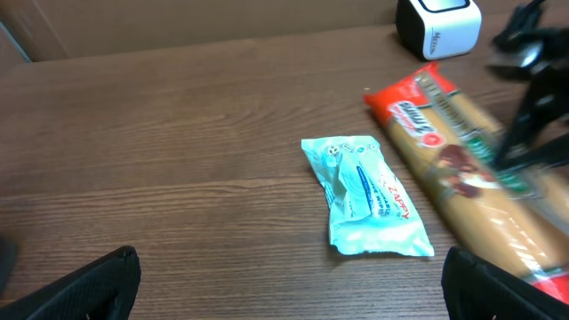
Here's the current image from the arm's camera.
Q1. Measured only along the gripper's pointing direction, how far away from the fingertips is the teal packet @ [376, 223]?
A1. About 0.117 m.

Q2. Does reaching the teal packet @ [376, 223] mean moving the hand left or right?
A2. Right.

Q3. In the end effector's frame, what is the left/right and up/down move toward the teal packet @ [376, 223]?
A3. Right by 0.074 m / down by 0.076 m.

